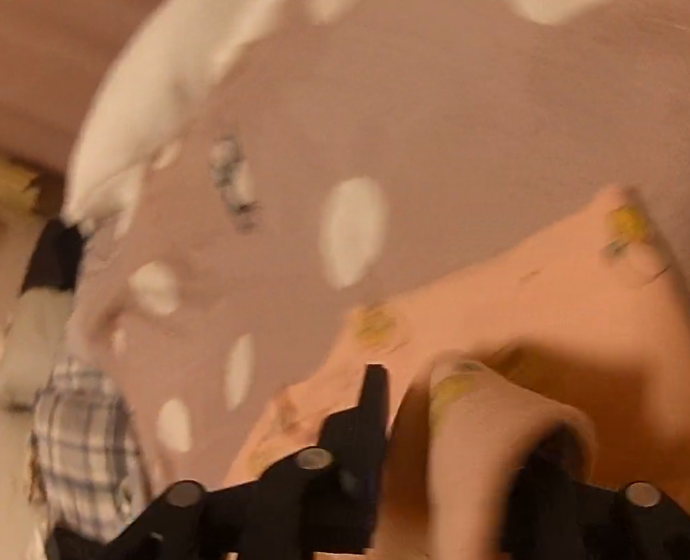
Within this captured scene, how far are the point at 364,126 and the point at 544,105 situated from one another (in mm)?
126

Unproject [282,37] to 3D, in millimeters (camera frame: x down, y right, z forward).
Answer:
(-205, -61, 324)

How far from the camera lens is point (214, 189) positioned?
0.422 metres

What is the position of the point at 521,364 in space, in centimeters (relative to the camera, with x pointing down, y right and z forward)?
(2.7, 5.5, 12.5)

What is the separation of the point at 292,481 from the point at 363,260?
0.603 ft

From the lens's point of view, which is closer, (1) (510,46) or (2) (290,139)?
(1) (510,46)

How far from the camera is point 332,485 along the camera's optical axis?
0.260 ft

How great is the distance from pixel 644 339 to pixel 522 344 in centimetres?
4.1

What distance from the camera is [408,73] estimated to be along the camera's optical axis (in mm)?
229

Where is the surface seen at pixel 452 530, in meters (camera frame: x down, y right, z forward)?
(0.047, 0.018, 0.069)

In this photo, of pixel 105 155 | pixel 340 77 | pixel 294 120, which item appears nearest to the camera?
pixel 340 77

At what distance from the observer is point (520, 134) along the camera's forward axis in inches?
6.58

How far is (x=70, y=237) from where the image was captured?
4.239 feet

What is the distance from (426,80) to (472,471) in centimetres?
21.0

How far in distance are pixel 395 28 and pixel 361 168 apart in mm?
93

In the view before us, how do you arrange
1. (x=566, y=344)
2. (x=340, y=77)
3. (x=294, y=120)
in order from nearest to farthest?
(x=566, y=344), (x=340, y=77), (x=294, y=120)

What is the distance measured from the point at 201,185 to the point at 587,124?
392mm

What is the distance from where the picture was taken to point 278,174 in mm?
334

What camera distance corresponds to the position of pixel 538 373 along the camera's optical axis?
0.120 m

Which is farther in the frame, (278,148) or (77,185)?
(77,185)

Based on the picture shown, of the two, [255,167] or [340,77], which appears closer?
[340,77]

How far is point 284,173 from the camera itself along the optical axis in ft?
1.079

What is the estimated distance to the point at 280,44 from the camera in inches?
12.82
